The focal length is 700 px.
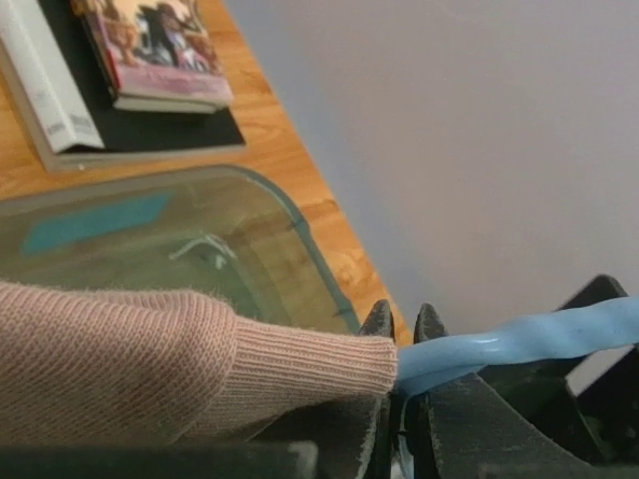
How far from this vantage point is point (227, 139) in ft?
2.666

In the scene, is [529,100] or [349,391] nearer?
[349,391]

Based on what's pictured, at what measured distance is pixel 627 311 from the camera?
0.328ft

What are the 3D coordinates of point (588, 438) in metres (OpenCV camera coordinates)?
(0.112, 0.083, 0.281)

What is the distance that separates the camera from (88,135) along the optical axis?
66.2 centimetres

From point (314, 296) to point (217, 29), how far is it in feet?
1.266

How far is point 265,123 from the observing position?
0.872m

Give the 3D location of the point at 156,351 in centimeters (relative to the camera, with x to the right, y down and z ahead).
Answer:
(-1.9, 1.3, 8.7)

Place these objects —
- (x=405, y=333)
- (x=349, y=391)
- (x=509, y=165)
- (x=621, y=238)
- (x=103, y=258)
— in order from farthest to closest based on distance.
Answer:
(x=509, y=165), (x=621, y=238), (x=103, y=258), (x=405, y=333), (x=349, y=391)

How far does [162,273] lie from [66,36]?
0.254 metres

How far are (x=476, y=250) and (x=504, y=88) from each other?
0.196 meters

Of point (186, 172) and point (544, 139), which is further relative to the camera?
point (544, 139)

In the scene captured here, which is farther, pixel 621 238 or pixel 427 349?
pixel 621 238

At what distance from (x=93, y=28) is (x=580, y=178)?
20.71 inches

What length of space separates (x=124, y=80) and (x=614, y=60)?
1.613ft

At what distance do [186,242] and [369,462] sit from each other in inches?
25.62

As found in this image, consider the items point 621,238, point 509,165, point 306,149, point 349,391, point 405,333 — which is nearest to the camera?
point 349,391

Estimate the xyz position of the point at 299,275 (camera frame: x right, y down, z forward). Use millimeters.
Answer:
(-19, 37, 737)

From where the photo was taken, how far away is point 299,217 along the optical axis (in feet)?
2.362

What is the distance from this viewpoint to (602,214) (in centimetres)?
72.2

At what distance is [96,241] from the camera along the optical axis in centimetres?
63.4

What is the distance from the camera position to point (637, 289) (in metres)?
0.716

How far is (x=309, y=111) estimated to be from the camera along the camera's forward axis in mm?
943
